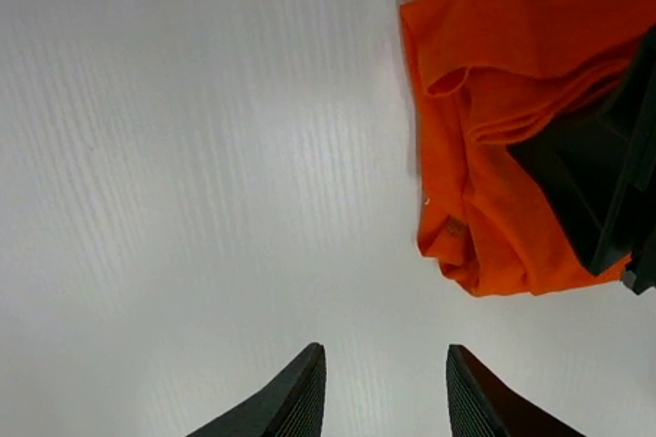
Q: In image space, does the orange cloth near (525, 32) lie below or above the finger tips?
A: above
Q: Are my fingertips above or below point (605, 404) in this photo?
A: above
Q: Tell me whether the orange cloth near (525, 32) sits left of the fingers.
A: no
